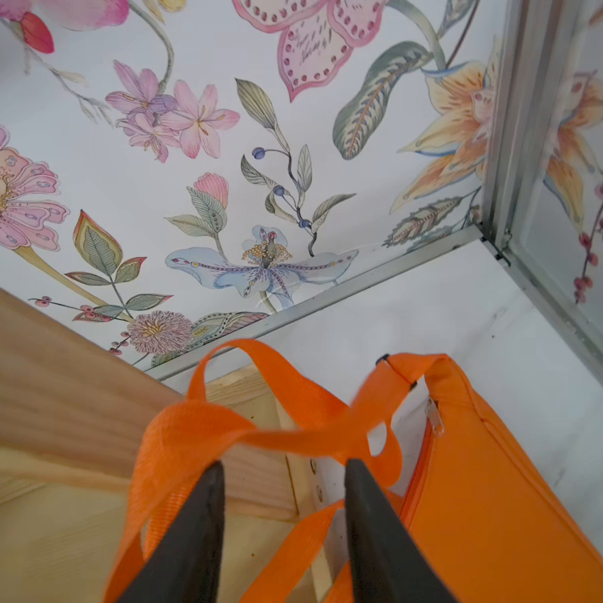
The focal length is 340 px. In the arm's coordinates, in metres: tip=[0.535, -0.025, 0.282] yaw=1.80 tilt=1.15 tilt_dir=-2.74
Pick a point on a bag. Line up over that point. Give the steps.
Bag: pixel (497, 536)
Spot straight below the gripper: (393, 541)
Gap right in the image: about 0.079 m
Gap up in the image: about 0.001 m
Image right, in the arm's axes = (cos(yaw), sin(yaw)) = (cos(1.80), sin(1.80)) = (-0.227, 0.974)
Image up, in the arm's axes = (-sin(yaw), cos(yaw)) = (-0.974, -0.227)
Move = gap right * image right + gap up * image up = 0.079 * (-0.227, 0.974) + 0.001 * (-0.974, -0.227) = (-0.019, 0.077) m
Goal = tip + move = (0.535, -0.025) + (-0.019, 0.077) = (0.516, 0.052) m
Distance to move = sqrt((-0.019)^2 + 0.077^2) = 0.079 m
Lined up to begin with (within 0.02 m)? 0.079 >= 0.02, so no
